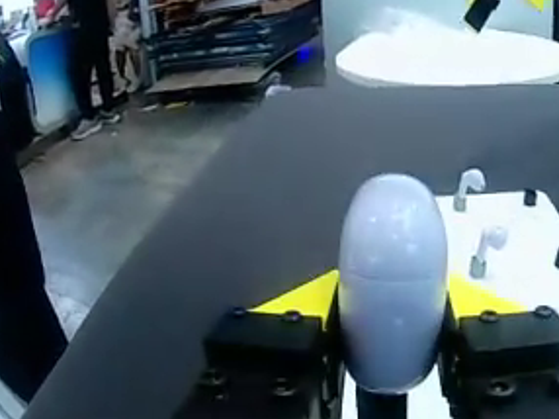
Which one is more distant from the lens: the spot at pixel (145, 73) or the spot at pixel (200, 147)?
Options: the spot at pixel (145, 73) | the spot at pixel (200, 147)
the spot at pixel (145, 73)

Depth reading at the spot at pixel (233, 47)?
Options: 1.8 meters | 4.2 meters | 2.8 meters
2.8 meters

How much farther off is the spot at pixel (112, 149) than the spot at pixel (280, 93)?
Options: 1.7 meters | 0.8 meters
1.7 meters

Find the distance between the spot at pixel (71, 237) and the camera.
Options: 2.4 meters | 1.6 meters
1.6 meters

Quick one: depth of the spot at pixel (59, 98)?
Options: 2.6 meters | 1.2 meters | 5.4 meters | 11.3 meters
2.6 meters

